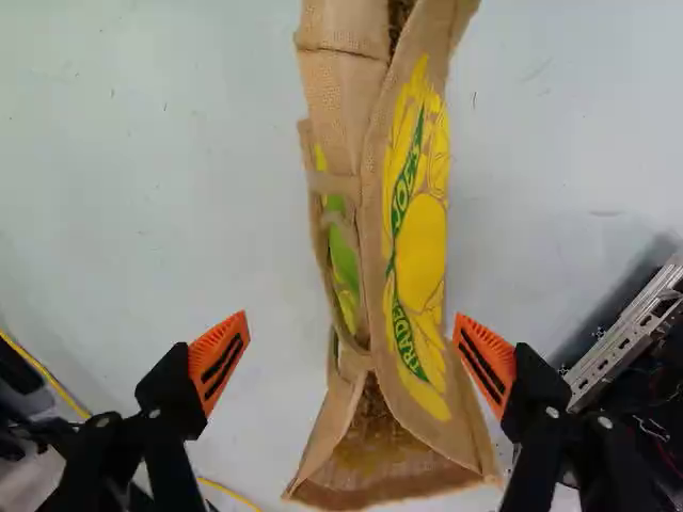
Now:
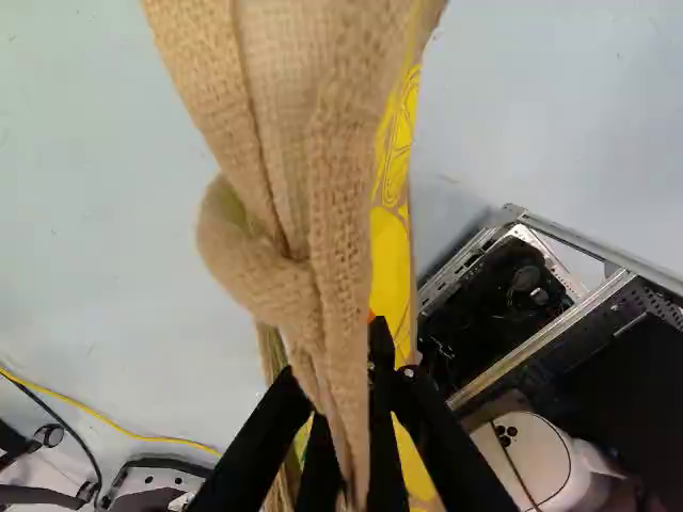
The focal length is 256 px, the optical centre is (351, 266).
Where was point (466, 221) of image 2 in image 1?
[633, 253]
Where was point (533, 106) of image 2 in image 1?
out of view
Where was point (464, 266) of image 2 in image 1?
[653, 315]
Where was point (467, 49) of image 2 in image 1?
[608, 71]
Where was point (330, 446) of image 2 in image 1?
on the gripper
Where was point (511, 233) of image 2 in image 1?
out of view
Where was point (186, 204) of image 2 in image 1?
[315, 296]
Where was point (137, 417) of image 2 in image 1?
[275, 499]
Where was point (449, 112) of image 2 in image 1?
[596, 141]
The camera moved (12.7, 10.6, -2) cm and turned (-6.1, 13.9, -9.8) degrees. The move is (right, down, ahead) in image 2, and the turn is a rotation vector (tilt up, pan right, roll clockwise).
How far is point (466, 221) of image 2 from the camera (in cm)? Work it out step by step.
Same point in image 1: (633, 253)
Lens distortion: too large to triangulate
Depth by eye: about 57.0 cm
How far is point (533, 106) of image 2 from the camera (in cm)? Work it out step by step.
Same point in image 1: out of view, so can't triangulate
Depth by eye: about 47.4 cm
